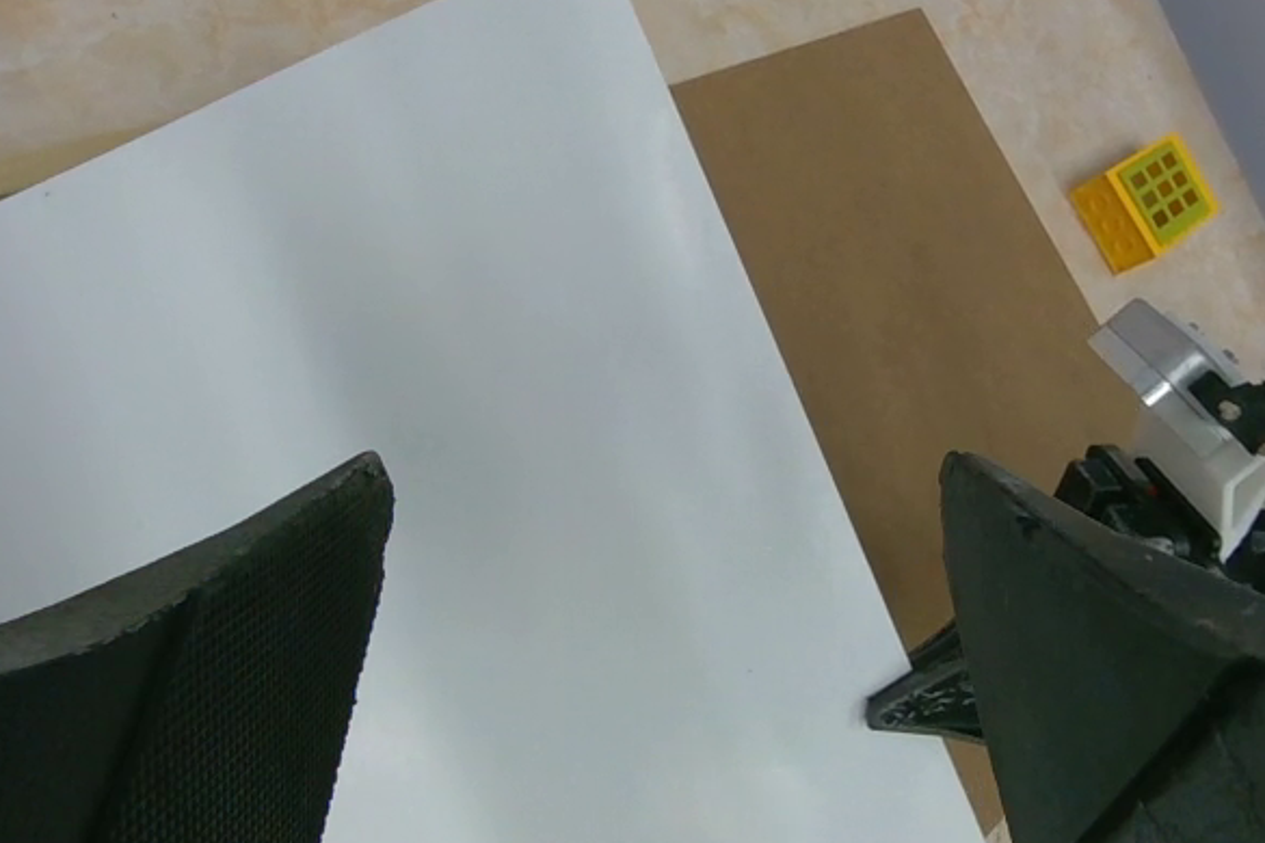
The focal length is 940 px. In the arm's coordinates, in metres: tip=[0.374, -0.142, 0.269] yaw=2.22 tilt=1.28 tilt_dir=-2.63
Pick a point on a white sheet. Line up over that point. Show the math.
White sheet: pixel (398, 260)
Going straight down, the gripper lands at: (410, 614)
Error right in the picture ≈ -0.024 m
Error up in the picture ≈ 0.117 m
Picture right, in the arm's axes = (cos(yaw), sin(yaw)) = (cos(2.22), sin(2.22)) = (-0.605, 0.797)
Picture up, in the arm's axes = (-sin(yaw), cos(yaw)) = (-0.797, -0.605)
Move = error right · picture right + error up · picture up = -0.024 · (-0.605, 0.797) + 0.117 · (-0.797, -0.605) = (-0.079, -0.090) m
New position = tip + move = (0.374, -0.142) + (-0.079, -0.090) = (0.295, -0.232) m
Distance to move = √((-0.079)² + (-0.090)²) = 0.120 m
Already lined up (within 0.02 m)? 0.120 ≥ 0.02, so no
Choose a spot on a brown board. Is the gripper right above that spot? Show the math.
Brown board: pixel (928, 314)
Going straight down, the gripper lands at: (410, 614)
Error right in the picture ≈ 0.277 m
Error up in the picture ≈ 0.181 m
Picture right, in the arm's axes = (cos(yaw), sin(yaw)) = (cos(2.22), sin(2.22)) = (-0.605, 0.797)
Picture up, in the arm's axes = (-sin(yaw), cos(yaw)) = (-0.797, -0.605)
Move = error right · picture right + error up · picture up = 0.277 · (-0.605, 0.797) + 0.181 · (-0.797, -0.605) = (-0.312, 0.111) m
New position = tip + move = (0.374, -0.142) + (-0.312, 0.111) = (0.062, -0.031) m
Distance to move = √((-0.312)² + 0.111²) = 0.331 m
Lined up (within 0.02 m)? 0.331 ≥ 0.02, so no
